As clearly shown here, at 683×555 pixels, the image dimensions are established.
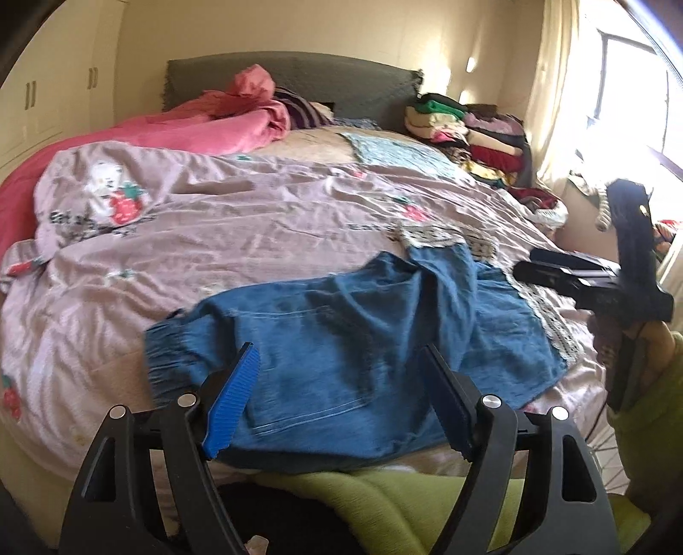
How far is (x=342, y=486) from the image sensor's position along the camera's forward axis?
12.9 cm

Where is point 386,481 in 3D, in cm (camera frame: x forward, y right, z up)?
(14.2, 3.4, -14.1)

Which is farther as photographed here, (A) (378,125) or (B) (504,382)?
(A) (378,125)

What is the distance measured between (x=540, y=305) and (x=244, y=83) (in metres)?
1.298

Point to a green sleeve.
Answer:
(649, 406)

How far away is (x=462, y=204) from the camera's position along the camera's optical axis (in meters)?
0.613

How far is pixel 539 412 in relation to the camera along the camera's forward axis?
0.199 meters

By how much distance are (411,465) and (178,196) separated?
53.7cm

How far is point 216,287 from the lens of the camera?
274mm

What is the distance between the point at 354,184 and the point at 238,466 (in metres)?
0.552

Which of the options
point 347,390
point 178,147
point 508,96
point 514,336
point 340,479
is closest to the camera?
point 340,479

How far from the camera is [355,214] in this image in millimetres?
450

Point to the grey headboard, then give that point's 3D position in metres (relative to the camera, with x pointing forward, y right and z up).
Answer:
(342, 81), at (1.618, 0.028, 1.560)

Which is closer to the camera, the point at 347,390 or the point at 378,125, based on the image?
the point at 347,390

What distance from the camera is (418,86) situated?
169.0 cm

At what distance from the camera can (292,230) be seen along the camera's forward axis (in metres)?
0.379

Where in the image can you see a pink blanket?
(222, 124)

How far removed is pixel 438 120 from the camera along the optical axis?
59.30 inches

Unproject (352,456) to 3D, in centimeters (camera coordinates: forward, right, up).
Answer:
(15.4, 1.0, -12.3)

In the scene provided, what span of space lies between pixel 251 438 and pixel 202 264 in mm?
235

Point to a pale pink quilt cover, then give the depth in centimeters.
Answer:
[256,222], 37.9 centimeters
